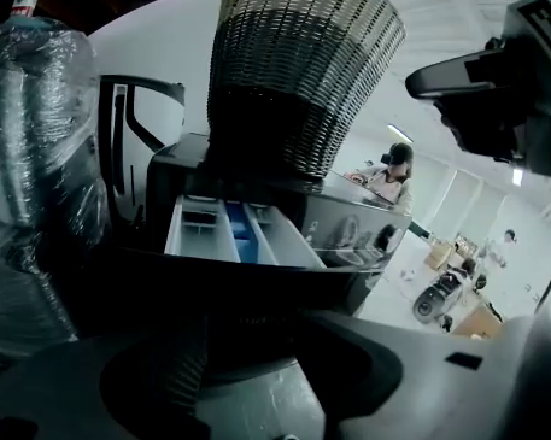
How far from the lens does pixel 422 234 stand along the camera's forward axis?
395.4 cm

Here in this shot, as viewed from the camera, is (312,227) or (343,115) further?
(343,115)

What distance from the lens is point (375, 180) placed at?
56.74 inches

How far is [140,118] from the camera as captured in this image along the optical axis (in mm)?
758

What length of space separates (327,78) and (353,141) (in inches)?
182.10

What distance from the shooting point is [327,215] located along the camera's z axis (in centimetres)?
30.0

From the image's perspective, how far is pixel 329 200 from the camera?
0.948 feet

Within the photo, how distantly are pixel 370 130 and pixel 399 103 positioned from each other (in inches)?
52.39

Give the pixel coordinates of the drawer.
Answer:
(236,235)

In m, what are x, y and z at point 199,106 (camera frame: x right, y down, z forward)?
(-0.528, -0.819, 1.109)

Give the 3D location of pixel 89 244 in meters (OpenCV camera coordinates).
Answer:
(-0.590, 0.080, 0.411)

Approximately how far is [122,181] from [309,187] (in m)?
1.111

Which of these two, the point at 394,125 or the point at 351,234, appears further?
the point at 394,125

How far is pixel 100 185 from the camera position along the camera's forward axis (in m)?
0.508

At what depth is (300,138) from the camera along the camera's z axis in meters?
0.336

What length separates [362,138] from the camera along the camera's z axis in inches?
165.65

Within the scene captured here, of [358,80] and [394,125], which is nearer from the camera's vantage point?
[358,80]

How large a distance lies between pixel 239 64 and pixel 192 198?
0.270 meters
